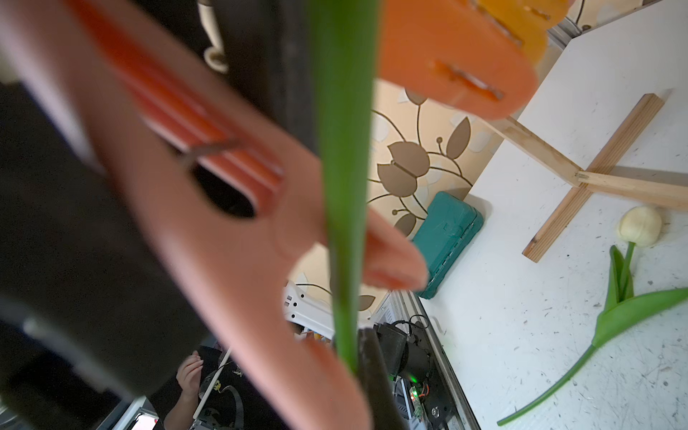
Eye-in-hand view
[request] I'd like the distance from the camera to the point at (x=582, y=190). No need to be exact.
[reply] 37 centimetres
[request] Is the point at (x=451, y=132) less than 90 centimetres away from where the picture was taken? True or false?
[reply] true
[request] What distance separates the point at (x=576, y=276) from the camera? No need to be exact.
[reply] 33 centimetres
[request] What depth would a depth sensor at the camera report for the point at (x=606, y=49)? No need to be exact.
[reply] 46 centimetres
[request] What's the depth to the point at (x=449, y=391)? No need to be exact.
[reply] 43 centimetres
